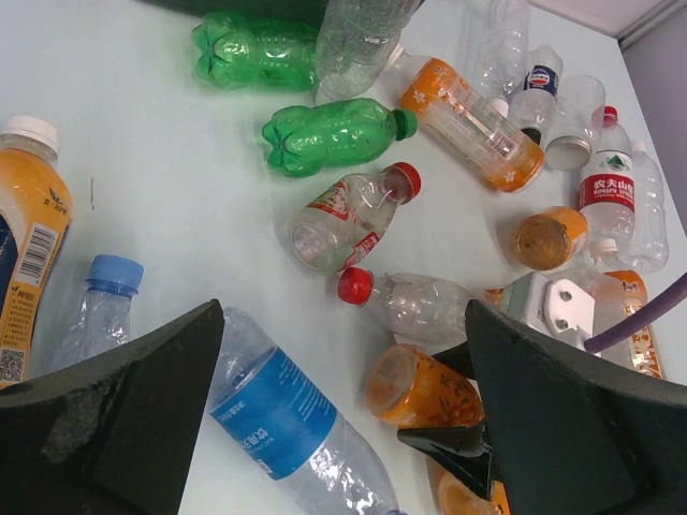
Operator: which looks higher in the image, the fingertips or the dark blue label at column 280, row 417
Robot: The fingertips.
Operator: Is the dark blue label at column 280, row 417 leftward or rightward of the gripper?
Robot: Left.
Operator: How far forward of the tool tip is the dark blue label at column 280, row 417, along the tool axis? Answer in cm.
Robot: 1.3 cm.
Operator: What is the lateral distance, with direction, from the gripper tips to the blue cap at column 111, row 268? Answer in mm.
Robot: Left by 154 mm.
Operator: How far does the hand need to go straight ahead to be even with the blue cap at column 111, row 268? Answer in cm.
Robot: 9.0 cm.
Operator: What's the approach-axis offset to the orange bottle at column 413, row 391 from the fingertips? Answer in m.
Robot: 0.048 m.
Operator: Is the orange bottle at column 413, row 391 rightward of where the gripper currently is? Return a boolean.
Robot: True
